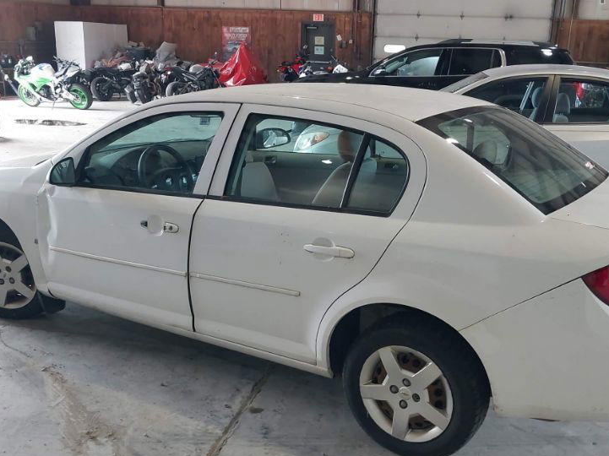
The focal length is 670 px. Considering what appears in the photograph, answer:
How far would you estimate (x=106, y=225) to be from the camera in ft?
11.2

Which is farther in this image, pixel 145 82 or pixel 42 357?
pixel 145 82

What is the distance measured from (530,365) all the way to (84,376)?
2.29 m

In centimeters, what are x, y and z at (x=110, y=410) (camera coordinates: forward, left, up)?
(318, 93, -88)

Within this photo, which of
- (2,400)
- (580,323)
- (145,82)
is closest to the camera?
(580,323)

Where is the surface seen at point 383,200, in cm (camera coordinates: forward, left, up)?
(272, -32, 11)

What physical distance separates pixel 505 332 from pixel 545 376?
216mm

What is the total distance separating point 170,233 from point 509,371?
5.46ft

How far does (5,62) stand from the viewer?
17934 millimetres

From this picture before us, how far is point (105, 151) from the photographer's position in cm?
361

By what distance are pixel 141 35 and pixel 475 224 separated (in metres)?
20.5

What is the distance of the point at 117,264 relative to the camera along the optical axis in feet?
11.2

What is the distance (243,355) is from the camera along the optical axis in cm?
377

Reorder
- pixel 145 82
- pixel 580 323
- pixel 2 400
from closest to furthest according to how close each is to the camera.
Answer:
1. pixel 580 323
2. pixel 2 400
3. pixel 145 82

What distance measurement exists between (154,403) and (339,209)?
137 cm

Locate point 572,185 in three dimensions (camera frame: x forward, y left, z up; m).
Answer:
(2.90, -1.17, 0.19)

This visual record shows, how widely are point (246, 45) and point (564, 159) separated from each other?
18295mm

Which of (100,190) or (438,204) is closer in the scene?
(438,204)

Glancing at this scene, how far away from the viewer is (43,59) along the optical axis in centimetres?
2037

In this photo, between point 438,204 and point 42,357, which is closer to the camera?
point 438,204

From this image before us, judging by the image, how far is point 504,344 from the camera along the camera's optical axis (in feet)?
7.96

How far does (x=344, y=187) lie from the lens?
281cm

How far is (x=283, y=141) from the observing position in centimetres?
348
